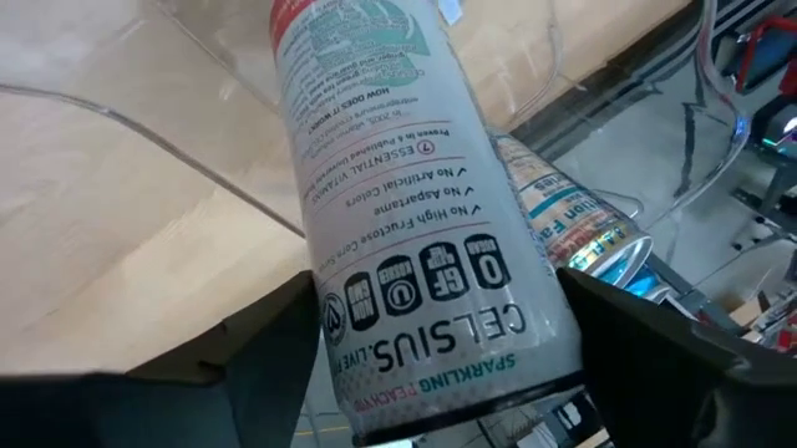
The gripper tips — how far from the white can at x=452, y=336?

30 mm

